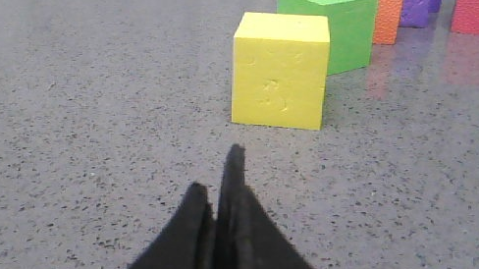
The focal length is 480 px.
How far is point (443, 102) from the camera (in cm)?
36.2
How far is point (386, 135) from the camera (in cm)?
31.5
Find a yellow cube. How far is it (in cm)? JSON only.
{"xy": [281, 48], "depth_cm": 30.1}
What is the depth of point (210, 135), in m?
0.31
